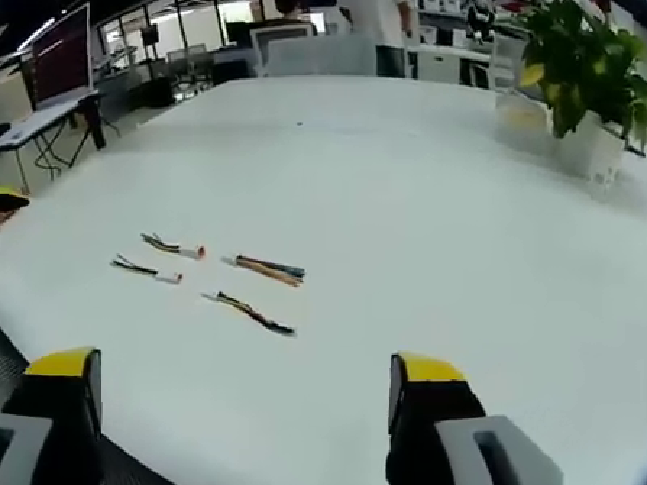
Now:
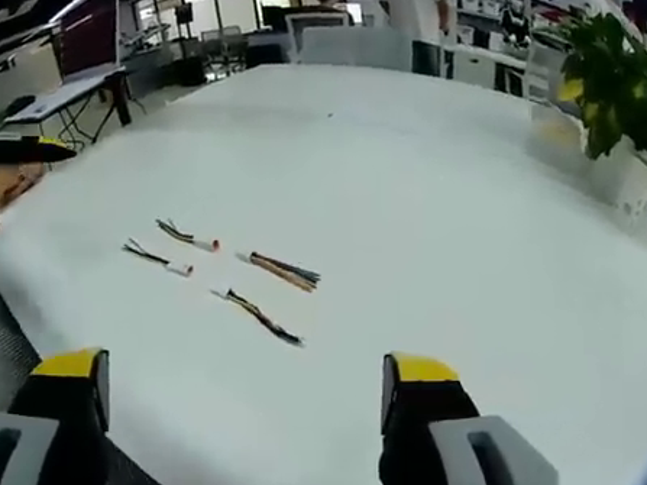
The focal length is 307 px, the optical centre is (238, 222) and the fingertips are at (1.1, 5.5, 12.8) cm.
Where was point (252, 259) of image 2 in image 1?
[238, 262]
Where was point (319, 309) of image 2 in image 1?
[308, 302]
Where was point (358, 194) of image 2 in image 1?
[334, 194]
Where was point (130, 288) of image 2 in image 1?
[122, 300]
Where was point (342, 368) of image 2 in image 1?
[337, 354]
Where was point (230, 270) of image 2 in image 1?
[218, 273]
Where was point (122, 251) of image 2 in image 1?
[110, 266]
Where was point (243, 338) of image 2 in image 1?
[236, 336]
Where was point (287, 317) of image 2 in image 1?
[279, 313]
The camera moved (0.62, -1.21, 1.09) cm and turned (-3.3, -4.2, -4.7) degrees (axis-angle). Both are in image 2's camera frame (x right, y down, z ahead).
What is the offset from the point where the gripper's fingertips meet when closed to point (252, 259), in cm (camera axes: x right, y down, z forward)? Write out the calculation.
Match in image 1: (238, 262)
Lens distortion: small
With the camera's turn undone = (238, 262) rotated by (3.3, 4.2, 4.7) degrees = (258, 245)
Parallax in y = 245 − 259 = -14 px
Pixels from centre = 245 − 222 = 23 px
Depth = (focal length × move down − pixels from centre × move ahead) / parallax = (307 × (-1.21) − 23 × 1.09) / (-14) = (-371.47 − 25.07) / (-14) = -396.54 / (-14) = 28.3 cm
Right of the camera = (x − centre x) × depth / focal length = (252 − 238) × 28.3 / 307 = 1.3 cm
Down from the camera = (y − centre y) × depth / focal length = (259 − 222) × 28.3 / 307 = 3.4 cm
Offset = (right, down, depth) − fingertips = (1.3, 3.4, 28.3) − (1.1, 5.5, 12.8) = (0.2, -2.1, 15.5) cm
Between the fingers? no
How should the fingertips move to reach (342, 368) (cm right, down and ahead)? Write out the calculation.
Match in image 1: (337, 354)
Lens distortion: too large to triangulate
Depth ≈ 18.5 cm
Right of the camera ≈ 7.1 cm
Down from the camera ≈ 10.0 cm
Offset = (right, down, depth) − fingertips = (7.1, 10.0, 18.5) − (1.1, 5.5, 12.8) = (6.0, 4.5, 5.7) cm
Between the fingers? no
